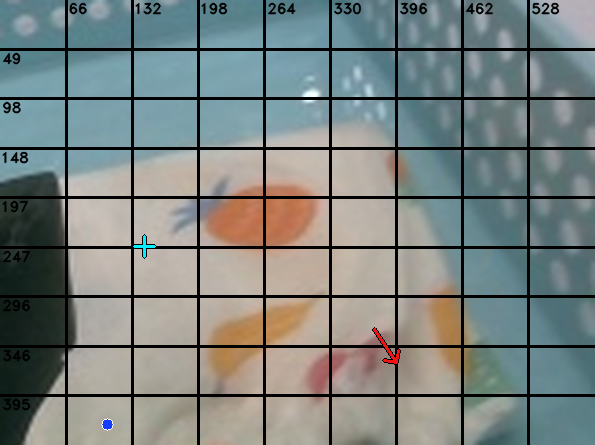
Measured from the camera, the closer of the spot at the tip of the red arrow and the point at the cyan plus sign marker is the spot at the tip of the red arrow.
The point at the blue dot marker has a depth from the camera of 7.4 inches.
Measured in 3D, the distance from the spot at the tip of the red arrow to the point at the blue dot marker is 2.8 inches.
